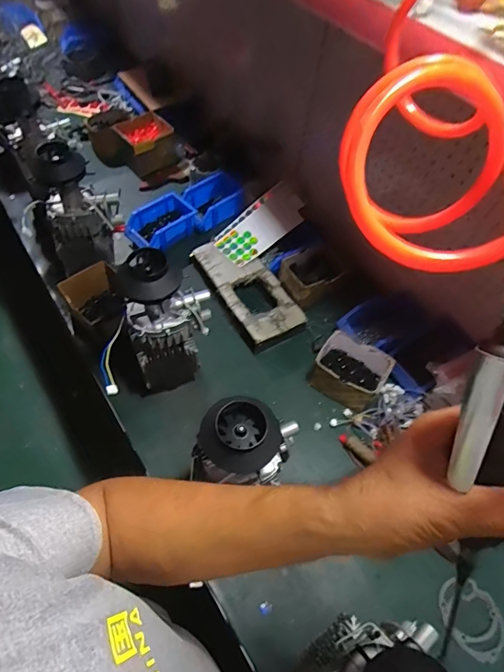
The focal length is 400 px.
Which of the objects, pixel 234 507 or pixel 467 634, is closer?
pixel 234 507

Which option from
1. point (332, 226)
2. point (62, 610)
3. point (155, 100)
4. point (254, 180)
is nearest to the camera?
point (62, 610)

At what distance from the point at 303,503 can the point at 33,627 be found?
0.572 ft

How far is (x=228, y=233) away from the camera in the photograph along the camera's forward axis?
109.0 cm

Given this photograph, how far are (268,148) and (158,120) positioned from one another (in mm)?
382

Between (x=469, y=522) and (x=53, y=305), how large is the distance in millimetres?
1844

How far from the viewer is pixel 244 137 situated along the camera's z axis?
1289mm

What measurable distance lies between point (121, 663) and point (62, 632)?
0.052 meters

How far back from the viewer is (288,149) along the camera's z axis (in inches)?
47.54

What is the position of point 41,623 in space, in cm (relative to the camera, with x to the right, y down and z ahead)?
(-11.1, 15.2, 19.7)

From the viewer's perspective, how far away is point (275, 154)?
48.44 inches

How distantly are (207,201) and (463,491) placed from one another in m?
1.168

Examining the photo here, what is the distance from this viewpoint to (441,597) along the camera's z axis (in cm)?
71.1

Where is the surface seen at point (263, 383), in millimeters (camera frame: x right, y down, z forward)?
(26, 114, 961)

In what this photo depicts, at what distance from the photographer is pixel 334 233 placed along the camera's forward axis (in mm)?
1056

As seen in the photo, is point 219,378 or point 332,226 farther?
point 332,226

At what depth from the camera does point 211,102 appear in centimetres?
136.8

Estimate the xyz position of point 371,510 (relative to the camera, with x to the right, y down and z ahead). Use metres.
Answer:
(0.074, 0.109, 0.247)

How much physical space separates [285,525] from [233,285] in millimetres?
803

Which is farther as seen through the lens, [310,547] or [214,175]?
[214,175]

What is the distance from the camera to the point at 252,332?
931 millimetres

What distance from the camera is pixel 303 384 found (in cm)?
95.0

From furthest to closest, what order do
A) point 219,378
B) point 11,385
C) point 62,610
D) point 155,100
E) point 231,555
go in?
point 11,385 → point 155,100 → point 219,378 → point 231,555 → point 62,610
